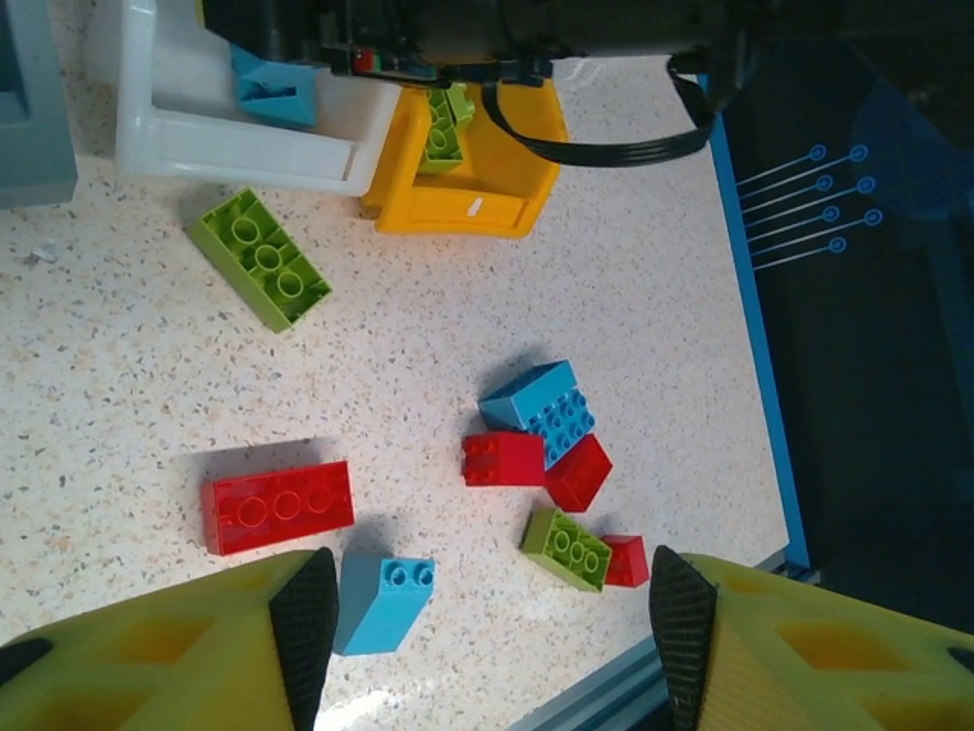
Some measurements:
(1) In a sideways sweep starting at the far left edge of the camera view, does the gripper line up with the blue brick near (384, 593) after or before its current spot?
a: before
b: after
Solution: a
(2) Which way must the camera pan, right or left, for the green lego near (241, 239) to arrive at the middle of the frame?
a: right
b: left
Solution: b
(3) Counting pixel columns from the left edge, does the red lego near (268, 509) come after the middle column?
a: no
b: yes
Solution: a
